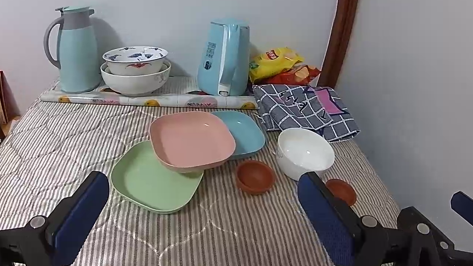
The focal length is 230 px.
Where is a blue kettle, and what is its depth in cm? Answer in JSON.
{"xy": [226, 57], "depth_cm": 51.0}
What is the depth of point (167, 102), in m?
0.56
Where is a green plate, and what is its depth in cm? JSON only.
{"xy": [154, 179], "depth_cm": 37.1}
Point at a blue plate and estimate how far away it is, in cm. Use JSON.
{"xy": [243, 135], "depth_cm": 49.0}
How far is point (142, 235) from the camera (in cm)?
28.2
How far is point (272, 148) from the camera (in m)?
0.47
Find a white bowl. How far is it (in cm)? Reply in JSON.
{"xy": [305, 153], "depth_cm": 43.2}
